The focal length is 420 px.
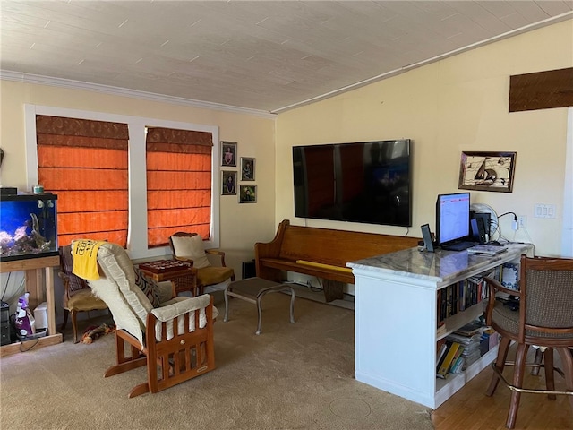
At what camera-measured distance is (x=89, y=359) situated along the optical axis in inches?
136

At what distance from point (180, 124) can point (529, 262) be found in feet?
13.4

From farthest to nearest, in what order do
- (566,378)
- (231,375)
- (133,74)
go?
(133,74) → (231,375) → (566,378)

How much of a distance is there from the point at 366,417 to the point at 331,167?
130 inches

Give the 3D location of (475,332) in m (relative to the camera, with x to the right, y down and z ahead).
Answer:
(1.42, 0.88, 3.16)

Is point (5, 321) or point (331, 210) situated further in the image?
point (331, 210)

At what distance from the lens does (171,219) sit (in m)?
5.16

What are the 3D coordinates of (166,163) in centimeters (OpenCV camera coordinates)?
(-143, -62, 506)

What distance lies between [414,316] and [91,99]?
3.81 m

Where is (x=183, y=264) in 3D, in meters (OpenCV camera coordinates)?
(-1.12, 0.54, 4.61)

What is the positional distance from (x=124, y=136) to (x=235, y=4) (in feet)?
7.78

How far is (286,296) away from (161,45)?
10.8ft

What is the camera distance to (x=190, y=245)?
16.5 ft

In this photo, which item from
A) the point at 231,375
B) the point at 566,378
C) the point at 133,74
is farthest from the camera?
the point at 133,74

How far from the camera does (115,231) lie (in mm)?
4695

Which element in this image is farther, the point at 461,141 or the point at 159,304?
the point at 461,141

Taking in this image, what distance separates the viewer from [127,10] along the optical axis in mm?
2816

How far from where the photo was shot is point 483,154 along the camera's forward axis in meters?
4.16

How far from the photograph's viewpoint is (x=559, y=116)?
12.1 feet

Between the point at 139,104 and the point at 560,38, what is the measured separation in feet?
13.8

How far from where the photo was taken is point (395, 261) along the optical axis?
304 cm

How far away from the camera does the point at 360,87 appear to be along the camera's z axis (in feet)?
16.7
